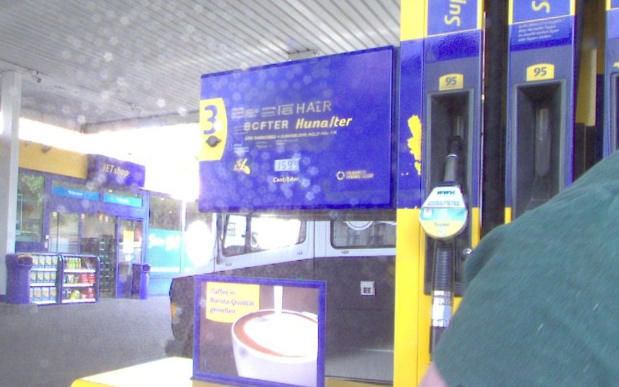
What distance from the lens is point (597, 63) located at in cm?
117

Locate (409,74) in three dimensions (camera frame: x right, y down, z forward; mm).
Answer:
(182, -213, 1260)

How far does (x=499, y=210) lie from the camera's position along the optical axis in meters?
1.20

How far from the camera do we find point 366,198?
1289mm

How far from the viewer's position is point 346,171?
1293 millimetres

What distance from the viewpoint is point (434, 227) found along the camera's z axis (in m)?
1.26

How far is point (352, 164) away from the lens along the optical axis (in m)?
1.29

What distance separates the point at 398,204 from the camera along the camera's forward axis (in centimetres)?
124

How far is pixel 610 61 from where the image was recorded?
116 centimetres

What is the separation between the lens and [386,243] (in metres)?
1.25
